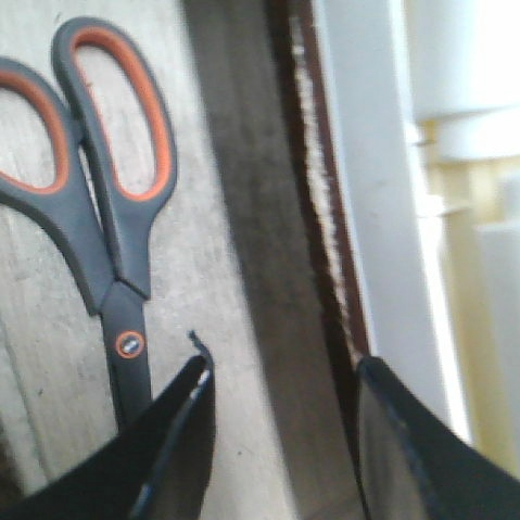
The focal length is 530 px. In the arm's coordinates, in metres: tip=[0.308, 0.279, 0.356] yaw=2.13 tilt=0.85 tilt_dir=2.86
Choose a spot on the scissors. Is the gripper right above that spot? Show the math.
Scissors: pixel (90, 207)
Going straight down, the gripper lands at: (104, 377)
Offset right in the image ≈ -0.010 m
Offset up in the image ≈ 0.064 m
Image right, in the arm's axes = (cos(yaw), sin(yaw)) = (cos(2.13), sin(2.13)) = (-0.531, 0.848)
Image up, in the arm's axes = (-sin(yaw), cos(yaw)) = (-0.848, -0.531)
Move = offset right · image right + offset up · image up = -0.010 · (-0.531, 0.848) + 0.064 · (-0.848, -0.531) = (-0.049, -0.042) m
New position = tip + move = (0.308, 0.279) + (-0.049, -0.042) = (0.259, 0.237) m
Length of the move = √((-0.049)² + (-0.042)²) = 0.065 m
Lined up (within 0.02 m)? 0.065 ≥ 0.02, so no
